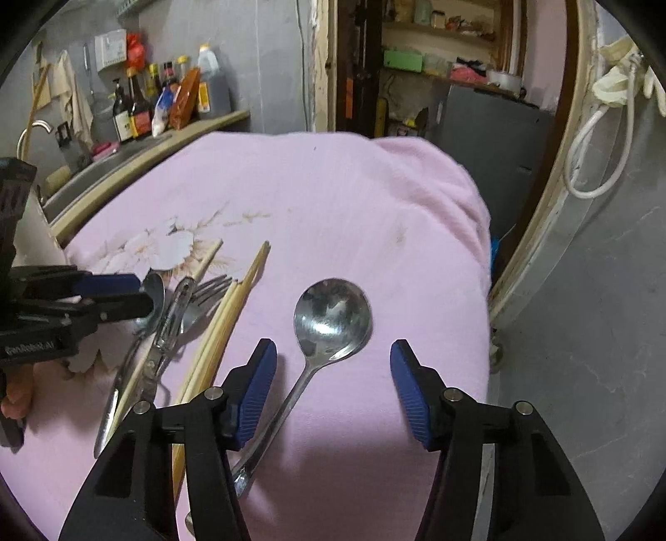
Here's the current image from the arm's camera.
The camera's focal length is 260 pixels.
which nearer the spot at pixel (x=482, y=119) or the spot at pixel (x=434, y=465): The spot at pixel (x=434, y=465).
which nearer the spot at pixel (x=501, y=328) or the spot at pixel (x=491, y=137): The spot at pixel (x=491, y=137).
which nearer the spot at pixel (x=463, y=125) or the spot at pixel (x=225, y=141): The spot at pixel (x=225, y=141).
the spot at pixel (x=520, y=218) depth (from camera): 69.7 cm.
